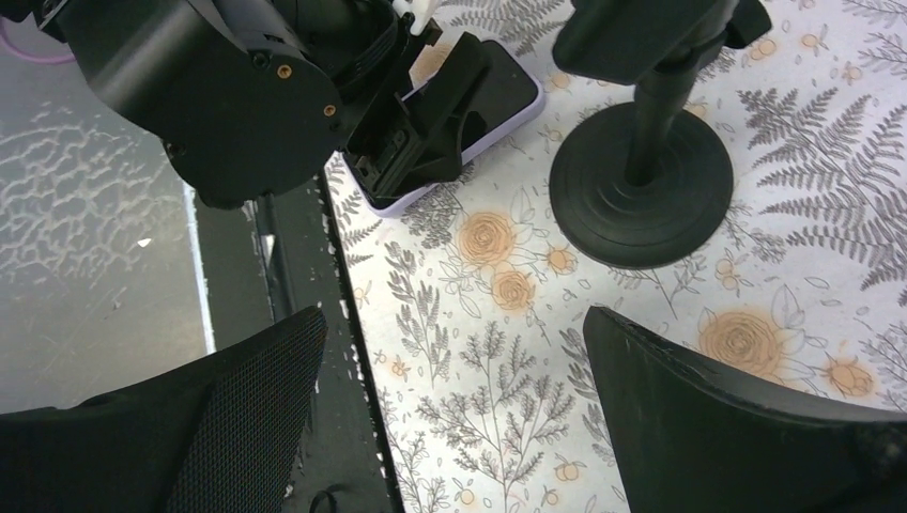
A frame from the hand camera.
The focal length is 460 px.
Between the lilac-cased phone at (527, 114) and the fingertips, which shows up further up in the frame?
the lilac-cased phone at (527, 114)

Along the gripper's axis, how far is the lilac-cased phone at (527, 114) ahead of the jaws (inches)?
8.1 in

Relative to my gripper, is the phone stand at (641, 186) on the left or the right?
right

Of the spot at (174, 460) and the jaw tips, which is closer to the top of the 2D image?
the jaw tips

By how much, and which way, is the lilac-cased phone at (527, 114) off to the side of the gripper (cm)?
right 5.0 cm

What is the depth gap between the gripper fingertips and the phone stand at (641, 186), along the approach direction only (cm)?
13.9 cm

